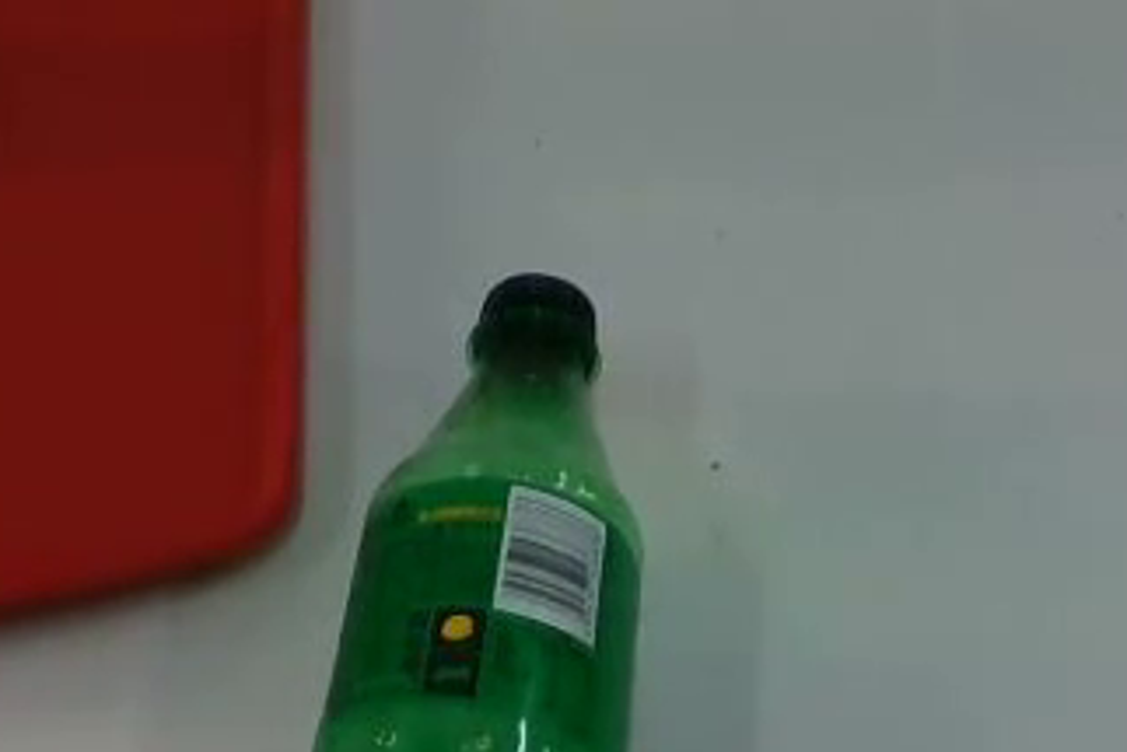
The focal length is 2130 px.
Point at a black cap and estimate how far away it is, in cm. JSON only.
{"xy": [540, 320], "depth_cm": 50.5}
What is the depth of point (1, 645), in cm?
49.4
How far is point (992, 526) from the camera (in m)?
0.518
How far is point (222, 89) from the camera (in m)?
0.622
